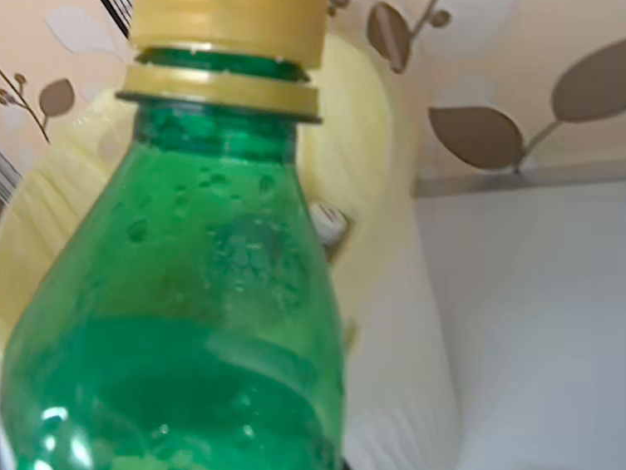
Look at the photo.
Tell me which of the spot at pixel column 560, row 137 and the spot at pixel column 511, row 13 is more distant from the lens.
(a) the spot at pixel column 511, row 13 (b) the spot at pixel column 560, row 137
(b)
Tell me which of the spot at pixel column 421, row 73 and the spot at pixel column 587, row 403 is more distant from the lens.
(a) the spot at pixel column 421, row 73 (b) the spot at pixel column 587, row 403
(a)
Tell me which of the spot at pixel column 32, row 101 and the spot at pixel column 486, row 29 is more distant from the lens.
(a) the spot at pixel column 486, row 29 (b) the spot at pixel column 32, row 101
(b)
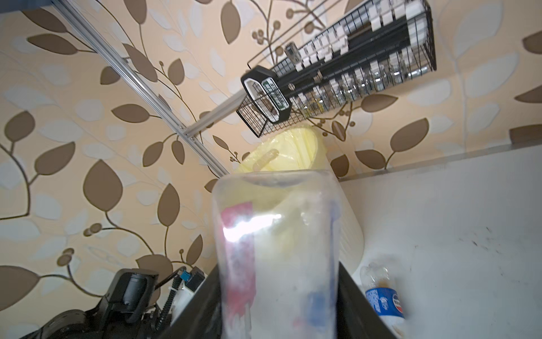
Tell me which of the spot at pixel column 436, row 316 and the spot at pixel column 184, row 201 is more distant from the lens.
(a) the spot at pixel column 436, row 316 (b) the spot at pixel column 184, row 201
(b)
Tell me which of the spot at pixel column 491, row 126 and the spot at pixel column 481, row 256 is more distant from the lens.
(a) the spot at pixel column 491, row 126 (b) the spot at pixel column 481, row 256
(a)
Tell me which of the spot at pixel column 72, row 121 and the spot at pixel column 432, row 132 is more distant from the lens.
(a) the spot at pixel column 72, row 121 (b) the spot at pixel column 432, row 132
(a)
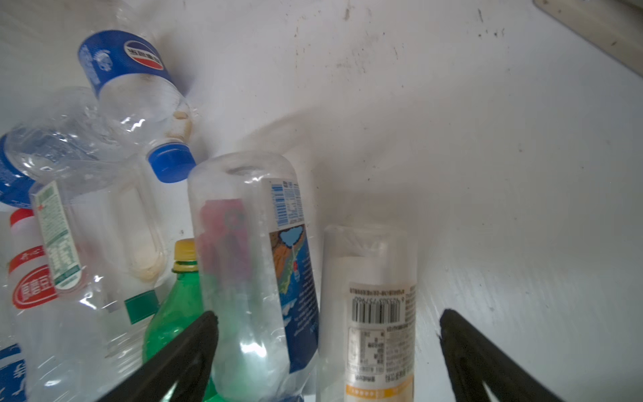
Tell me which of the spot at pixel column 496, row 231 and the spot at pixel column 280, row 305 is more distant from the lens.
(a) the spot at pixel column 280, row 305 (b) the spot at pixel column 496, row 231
(b)
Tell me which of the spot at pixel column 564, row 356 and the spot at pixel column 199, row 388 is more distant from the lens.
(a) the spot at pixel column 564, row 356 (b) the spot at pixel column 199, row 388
(a)
